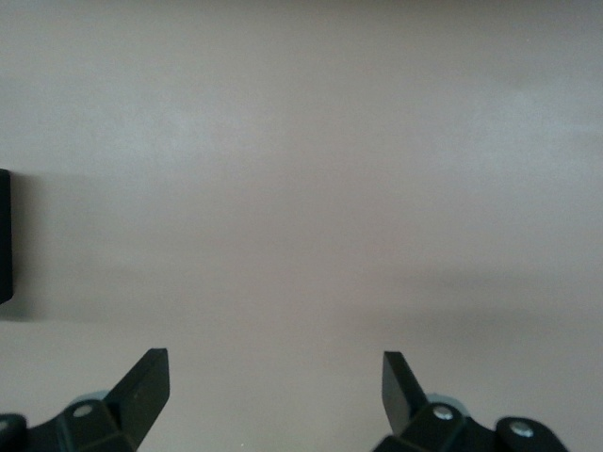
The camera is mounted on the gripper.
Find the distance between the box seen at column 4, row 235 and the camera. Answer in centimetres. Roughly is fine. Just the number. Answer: 59
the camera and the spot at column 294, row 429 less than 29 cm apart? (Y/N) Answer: N
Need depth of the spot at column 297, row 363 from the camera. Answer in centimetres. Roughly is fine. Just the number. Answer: 61
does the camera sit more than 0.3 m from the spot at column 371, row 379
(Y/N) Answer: Y
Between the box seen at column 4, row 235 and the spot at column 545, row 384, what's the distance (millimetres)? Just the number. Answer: 928
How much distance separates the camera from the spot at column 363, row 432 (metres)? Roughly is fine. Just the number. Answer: 0.62
